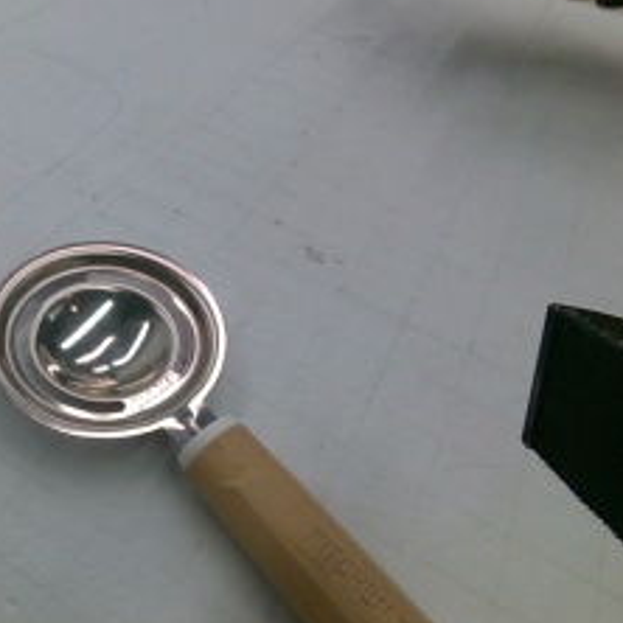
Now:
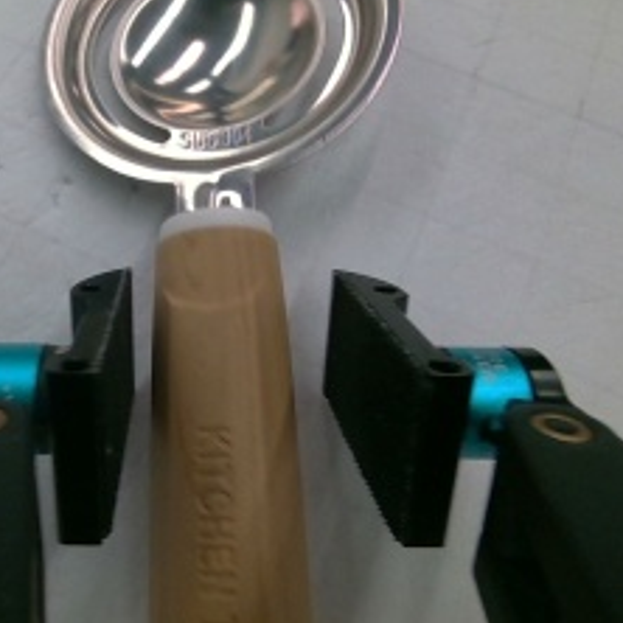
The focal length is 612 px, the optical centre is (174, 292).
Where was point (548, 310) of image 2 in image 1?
[449, 469]
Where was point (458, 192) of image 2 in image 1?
[391, 389]
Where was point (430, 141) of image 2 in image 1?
[374, 356]
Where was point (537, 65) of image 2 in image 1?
[444, 318]
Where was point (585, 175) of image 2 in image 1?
[474, 388]
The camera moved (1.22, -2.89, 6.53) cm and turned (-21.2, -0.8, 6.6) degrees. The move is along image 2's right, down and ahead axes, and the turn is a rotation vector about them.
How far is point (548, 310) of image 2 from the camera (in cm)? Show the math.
Same point in image 1: (449, 469)
Lens distortion: small
With the camera's turn undone = (449, 469) rotated by (21.2, 0.8, -6.6) degrees = (457, 206)
Shift in y = 206 - 310 = -104 px
Pixels from centre = 206 - 292 = -86 px
Depth = (focal length * move down - pixels from centre * move ahead) / shift = (612 * (-2.89) - (-86) * 6.53) / (-104) = (-1768.68 - (-561.58)) / (-104) = -1207.1 / (-104) = 11.6 cm
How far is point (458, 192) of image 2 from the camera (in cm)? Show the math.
Same point in image 1: (391, 389)
Lens distortion: small
With the camera's turn undone = (391, 389) rotated by (21.2, 0.8, -6.6) degrees = (401, 133)
Shift in y = 133 - 192 = -59 px
Pixels from centre = 133 - 292 = -159 px
Depth = (focal length * move down - pixels from centre * move ahead) / shift = (612 * (-2.89) - (-159) * 6.53) / (-59) = (-1768.68 - (-1038.27)) / (-59) = -730.41 / (-59) = 12.4 cm
